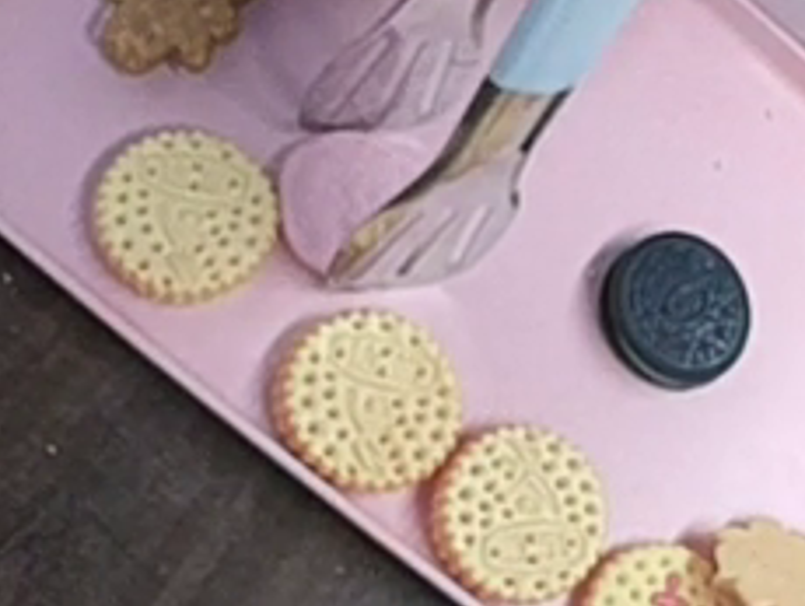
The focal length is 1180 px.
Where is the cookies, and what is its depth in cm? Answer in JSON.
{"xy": [369, 401], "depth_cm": 29.8}
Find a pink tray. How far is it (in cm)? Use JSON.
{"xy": [754, 134], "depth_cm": 37.9}
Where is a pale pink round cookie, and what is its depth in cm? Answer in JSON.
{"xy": [327, 201], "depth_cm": 31.3}
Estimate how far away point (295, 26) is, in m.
0.329
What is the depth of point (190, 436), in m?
0.293
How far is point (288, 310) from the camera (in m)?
0.306
